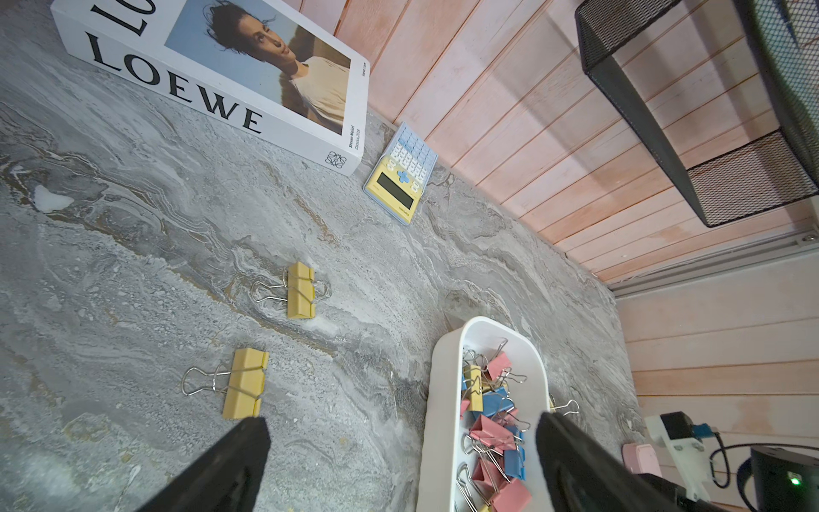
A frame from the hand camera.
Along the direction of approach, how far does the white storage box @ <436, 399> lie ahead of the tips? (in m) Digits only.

0.155

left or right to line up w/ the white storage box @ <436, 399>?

right

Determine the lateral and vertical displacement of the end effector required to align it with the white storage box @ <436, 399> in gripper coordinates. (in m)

0.038 to the right and 0.179 down

